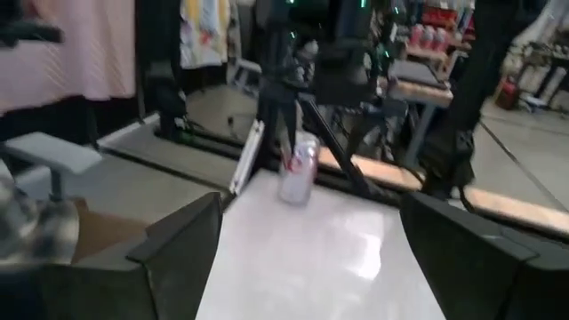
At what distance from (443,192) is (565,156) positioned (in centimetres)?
394.1

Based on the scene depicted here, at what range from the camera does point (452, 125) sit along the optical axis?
0.499m

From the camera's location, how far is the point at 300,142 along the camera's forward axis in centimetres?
50.8

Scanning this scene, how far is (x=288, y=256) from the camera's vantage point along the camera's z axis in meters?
0.431

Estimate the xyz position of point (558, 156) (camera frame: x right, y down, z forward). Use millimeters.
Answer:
(3093, -45, 3197)

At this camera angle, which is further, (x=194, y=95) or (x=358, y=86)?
(x=194, y=95)

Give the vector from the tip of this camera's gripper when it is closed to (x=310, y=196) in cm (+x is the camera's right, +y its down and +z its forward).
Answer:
(4.6, 5.3, 46.8)

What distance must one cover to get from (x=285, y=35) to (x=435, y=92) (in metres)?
1.613

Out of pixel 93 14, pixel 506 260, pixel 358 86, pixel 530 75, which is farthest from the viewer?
pixel 530 75

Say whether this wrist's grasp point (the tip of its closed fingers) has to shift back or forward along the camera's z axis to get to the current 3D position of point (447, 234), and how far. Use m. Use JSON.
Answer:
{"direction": "back", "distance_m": 0.028}

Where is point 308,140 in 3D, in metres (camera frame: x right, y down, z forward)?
(0.047, -0.036, 0.516)

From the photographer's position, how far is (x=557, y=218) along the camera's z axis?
627 mm

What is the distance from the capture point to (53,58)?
1823mm

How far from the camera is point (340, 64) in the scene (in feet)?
1.047

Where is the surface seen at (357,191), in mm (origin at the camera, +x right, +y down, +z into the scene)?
(154, 65, 591)

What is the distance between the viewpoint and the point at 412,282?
0.421 metres

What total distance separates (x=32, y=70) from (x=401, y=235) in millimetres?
2234

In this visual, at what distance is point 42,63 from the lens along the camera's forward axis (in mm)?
1774

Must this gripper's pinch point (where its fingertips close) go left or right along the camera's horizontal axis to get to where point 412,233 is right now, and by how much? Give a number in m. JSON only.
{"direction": "right", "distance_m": 0.034}

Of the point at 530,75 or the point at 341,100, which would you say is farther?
the point at 530,75

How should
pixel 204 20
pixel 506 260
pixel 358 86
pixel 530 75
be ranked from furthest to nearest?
pixel 530 75, pixel 204 20, pixel 358 86, pixel 506 260

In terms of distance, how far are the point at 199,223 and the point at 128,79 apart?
2.695m

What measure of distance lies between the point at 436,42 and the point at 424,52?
0.397ft

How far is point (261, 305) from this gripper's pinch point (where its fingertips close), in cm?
29.5

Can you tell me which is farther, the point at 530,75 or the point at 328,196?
the point at 530,75

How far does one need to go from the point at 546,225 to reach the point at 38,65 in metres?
2.459

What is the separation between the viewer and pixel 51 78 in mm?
1847
